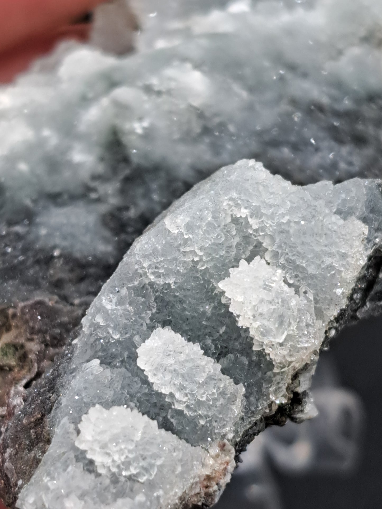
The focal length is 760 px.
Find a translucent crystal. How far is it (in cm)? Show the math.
Pixel: (191, 381)
Edges: (147, 339), (235, 422)
Size in the image = √((235 − 147)² + (422 − 339)²) = 121 px
Physical size ≈ 1.5 cm
Distance from the camera = focal length × physical size ÷ size in the image = 760 × 1.5 ÷ 121 = 9.4 cm
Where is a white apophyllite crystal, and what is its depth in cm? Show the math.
Pixel: (133, 445)
Edges: (79, 428), (197, 466)
Size in the image = √((197 − 79)² + (466 − 428)²) = 124 px
Physical size ≈ 1.4 cm
Distance from the camera = focal length × physical size ÷ size in the image = 760 × 1.4 ÷ 124 = 8.6 cm
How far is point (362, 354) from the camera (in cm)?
11.4
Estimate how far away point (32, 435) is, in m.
0.10
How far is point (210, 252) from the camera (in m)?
0.10
